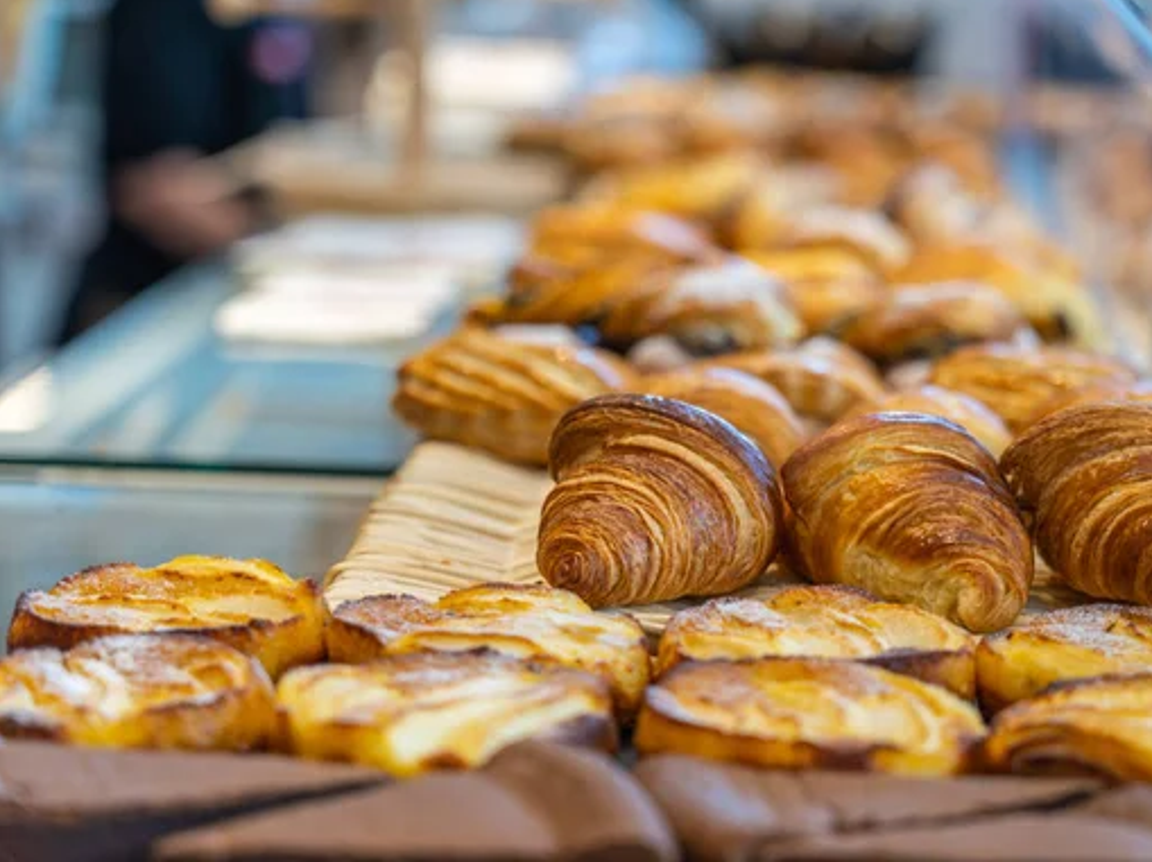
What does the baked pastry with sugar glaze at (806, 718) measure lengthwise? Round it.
~10 cm
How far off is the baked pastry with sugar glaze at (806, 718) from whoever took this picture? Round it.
~82 cm
